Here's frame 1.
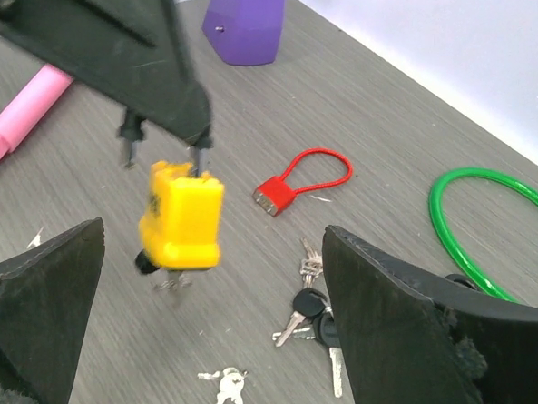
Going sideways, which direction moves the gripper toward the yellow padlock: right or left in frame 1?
Left.
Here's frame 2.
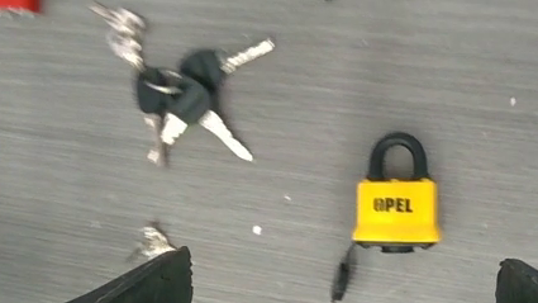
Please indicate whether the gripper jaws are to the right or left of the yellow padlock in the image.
Left.
